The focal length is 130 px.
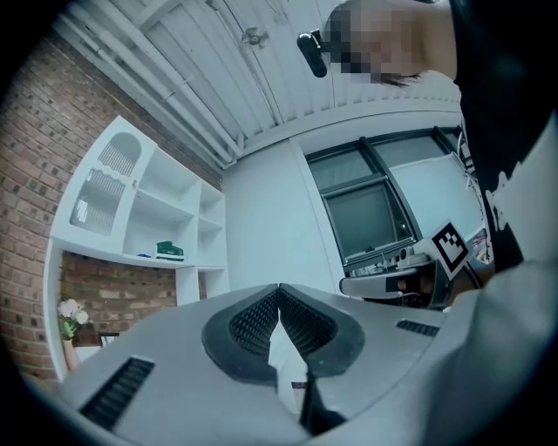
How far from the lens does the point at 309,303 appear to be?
7.4cm

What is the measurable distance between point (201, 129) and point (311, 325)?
1584 mm

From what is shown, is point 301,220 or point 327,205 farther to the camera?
point 327,205

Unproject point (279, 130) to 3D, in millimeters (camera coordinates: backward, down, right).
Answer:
(-1528, -1208, -2)

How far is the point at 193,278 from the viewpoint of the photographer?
0.66m

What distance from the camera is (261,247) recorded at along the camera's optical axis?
4.000 feet

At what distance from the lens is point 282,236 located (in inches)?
46.91

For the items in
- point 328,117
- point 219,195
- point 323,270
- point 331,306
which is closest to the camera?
point 331,306

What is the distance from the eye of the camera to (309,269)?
1031 millimetres

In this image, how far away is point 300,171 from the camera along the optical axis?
136.3 cm

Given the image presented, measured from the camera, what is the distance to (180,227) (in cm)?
79.9

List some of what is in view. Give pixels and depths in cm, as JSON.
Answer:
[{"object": "probable tissue pack", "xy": [170, 252], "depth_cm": 56.2}]

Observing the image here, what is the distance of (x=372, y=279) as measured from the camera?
0.447 feet

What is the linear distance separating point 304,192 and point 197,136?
4.215ft

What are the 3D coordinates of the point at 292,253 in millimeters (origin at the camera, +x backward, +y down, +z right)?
(-1115, 279, 112)

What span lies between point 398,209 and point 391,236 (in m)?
0.32

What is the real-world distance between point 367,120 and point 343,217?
1.34 metres

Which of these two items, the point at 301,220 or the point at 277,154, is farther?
the point at 277,154
